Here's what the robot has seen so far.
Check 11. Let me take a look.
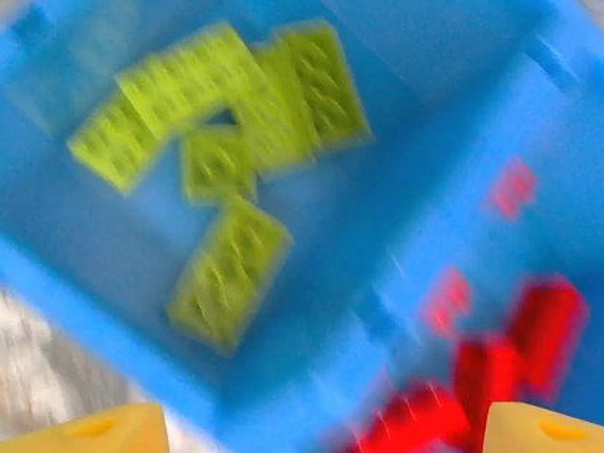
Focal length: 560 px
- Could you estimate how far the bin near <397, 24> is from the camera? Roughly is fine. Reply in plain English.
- 29 centimeters.
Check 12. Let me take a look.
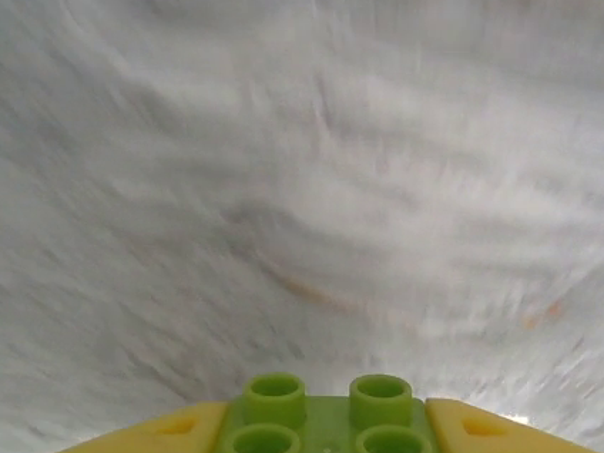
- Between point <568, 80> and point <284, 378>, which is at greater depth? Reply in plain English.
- Looks like point <568, 80>.
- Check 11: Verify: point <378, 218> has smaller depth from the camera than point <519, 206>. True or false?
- True
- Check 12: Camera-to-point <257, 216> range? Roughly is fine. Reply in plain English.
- I'd estimate 13 centimeters.
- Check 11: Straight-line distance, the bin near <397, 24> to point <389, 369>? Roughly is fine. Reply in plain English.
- Around 19 centimeters.
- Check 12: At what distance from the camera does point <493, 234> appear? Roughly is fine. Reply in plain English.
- It's about 14 centimeters away.
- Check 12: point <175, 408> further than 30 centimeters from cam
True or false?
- False
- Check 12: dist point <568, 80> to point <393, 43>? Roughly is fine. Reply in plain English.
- It comes to 5 centimeters.
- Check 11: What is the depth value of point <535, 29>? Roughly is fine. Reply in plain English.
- 24 centimeters, roughly.
